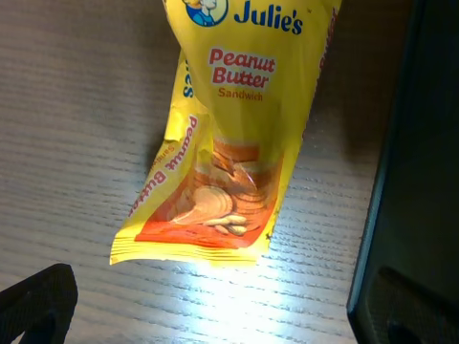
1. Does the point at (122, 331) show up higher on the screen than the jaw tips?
no
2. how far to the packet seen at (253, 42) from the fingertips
7.4 centimeters
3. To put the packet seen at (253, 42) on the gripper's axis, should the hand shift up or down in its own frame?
up
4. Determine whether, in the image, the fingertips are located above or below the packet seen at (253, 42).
below
